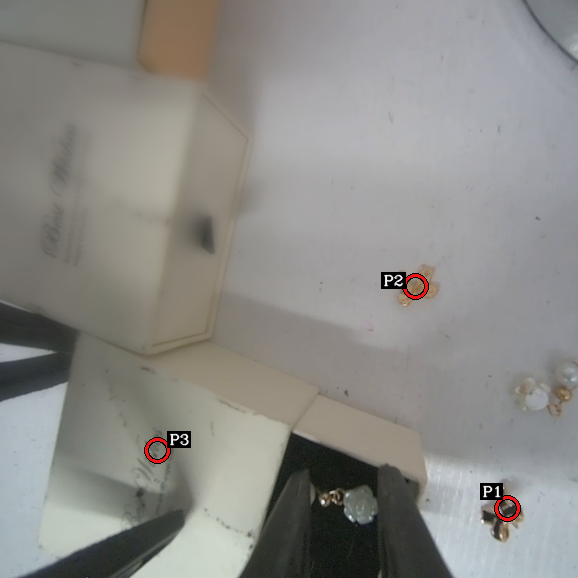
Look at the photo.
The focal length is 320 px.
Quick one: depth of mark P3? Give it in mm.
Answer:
106 mm
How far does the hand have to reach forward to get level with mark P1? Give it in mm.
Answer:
12 mm
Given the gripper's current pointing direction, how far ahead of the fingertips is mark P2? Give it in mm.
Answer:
49 mm
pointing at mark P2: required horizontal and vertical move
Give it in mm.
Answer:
right by 34 mm and up by 37 mm
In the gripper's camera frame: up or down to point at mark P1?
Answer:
down
